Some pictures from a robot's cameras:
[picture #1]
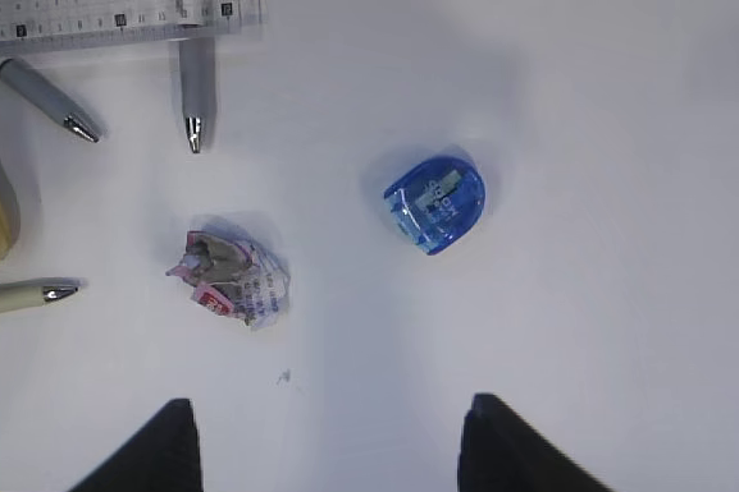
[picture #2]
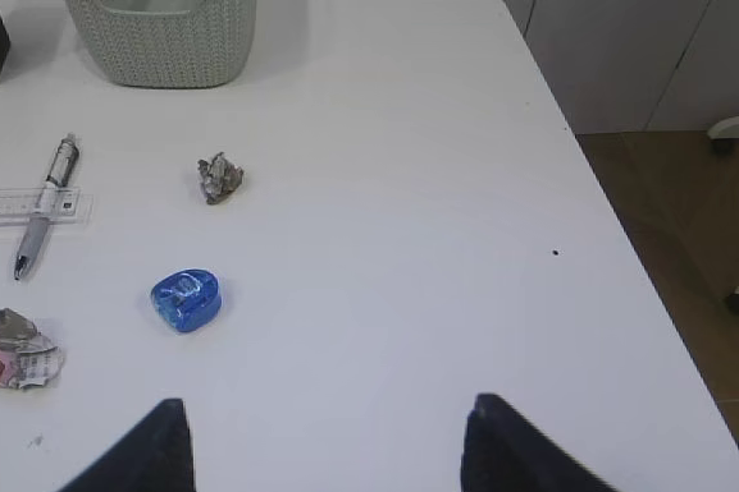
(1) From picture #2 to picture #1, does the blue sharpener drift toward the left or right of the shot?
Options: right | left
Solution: right
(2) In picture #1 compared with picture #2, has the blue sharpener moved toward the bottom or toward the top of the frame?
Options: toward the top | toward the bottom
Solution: toward the top
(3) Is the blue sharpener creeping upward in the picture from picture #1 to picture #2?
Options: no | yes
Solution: no
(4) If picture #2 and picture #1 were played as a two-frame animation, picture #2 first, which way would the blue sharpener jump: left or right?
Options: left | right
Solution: right
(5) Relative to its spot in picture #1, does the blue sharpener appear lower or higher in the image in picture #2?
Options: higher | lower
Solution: lower
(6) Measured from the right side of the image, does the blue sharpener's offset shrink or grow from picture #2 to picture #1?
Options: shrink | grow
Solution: shrink
